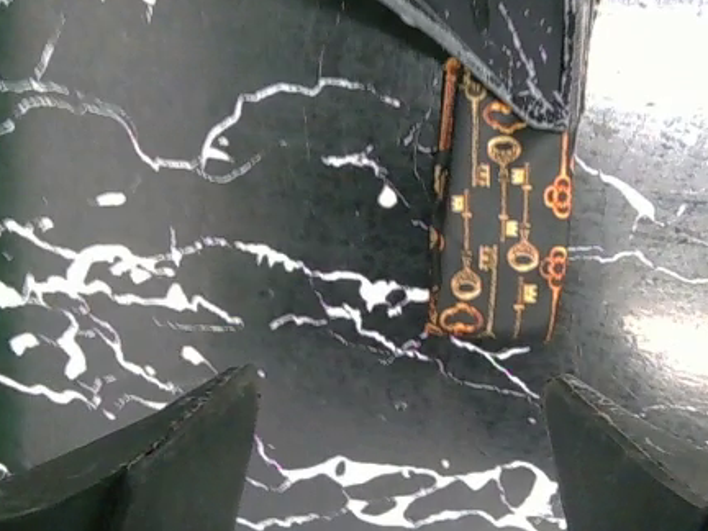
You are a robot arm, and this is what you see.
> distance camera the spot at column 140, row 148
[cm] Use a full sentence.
Seen from the camera, the spot at column 140, row 148 lies at a depth of 21.8 cm.
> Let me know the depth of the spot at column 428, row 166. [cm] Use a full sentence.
The range from the camera to the spot at column 428, row 166 is 19.5 cm.
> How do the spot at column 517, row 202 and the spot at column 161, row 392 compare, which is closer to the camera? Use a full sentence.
Of the spot at column 517, row 202 and the spot at column 161, row 392, the shallower in depth is the spot at column 517, row 202.
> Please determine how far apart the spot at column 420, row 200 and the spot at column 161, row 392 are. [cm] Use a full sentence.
The spot at column 161, row 392 lies at a distance from the spot at column 420, row 200 of about 11.8 cm.
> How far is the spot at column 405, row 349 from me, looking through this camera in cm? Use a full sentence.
The spot at column 405, row 349 has a depth from the camera of 20.9 cm.
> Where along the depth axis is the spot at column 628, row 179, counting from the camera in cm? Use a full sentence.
The spot at column 628, row 179 sits 18.1 cm from the camera.
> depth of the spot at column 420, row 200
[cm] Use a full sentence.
Measured from the camera, the spot at column 420, row 200 is 19.8 cm away.
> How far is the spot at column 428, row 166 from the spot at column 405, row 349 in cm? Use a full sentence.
The vector from the spot at column 428, row 166 to the spot at column 405, row 349 has a length of 6.0 cm.
